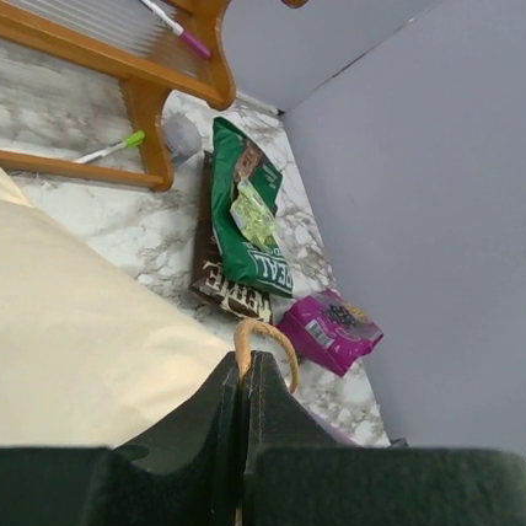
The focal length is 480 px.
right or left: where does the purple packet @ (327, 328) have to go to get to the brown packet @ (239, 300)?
left
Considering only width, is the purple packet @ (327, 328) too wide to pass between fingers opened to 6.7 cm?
Yes.
